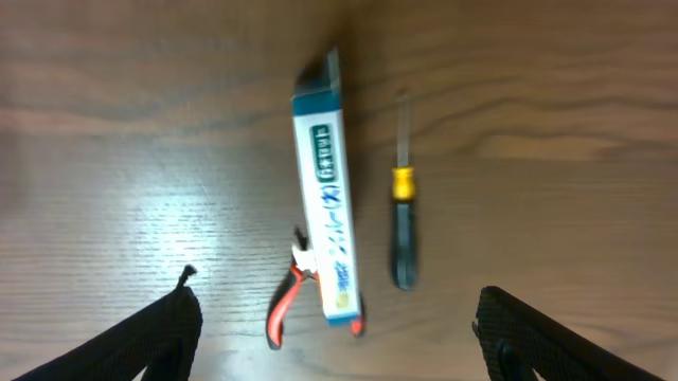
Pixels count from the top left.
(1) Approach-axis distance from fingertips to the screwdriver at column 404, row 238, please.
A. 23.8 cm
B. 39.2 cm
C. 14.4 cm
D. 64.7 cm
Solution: C.
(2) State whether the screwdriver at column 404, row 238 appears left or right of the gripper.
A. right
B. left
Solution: A.
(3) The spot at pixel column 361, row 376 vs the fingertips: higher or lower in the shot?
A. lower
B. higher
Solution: A.
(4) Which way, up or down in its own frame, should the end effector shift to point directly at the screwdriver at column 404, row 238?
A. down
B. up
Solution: A.
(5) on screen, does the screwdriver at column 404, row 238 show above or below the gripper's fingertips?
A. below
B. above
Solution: B.
